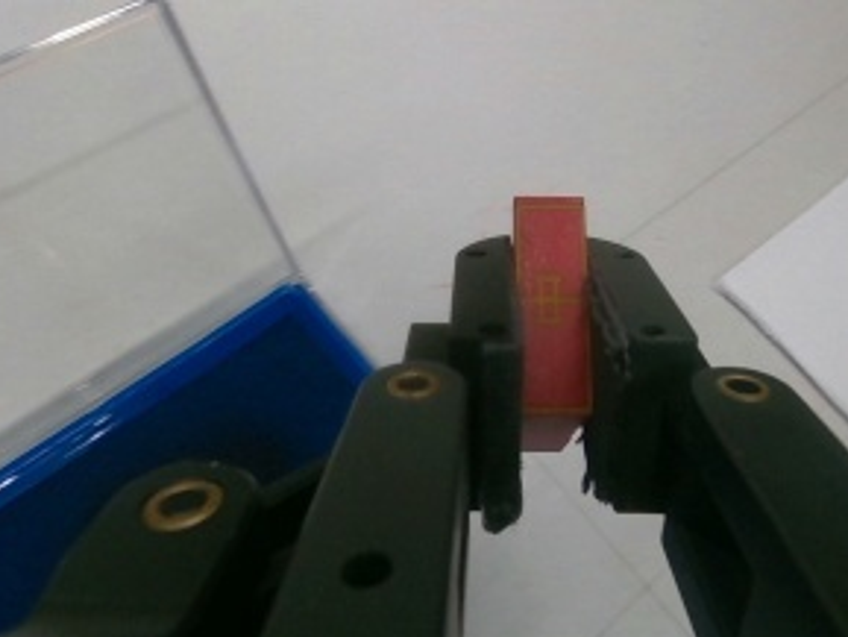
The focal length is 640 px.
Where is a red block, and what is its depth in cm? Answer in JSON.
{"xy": [553, 268], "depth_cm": 10.6}
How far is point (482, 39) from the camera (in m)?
0.275
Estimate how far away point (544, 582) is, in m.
0.187
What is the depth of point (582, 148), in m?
0.257
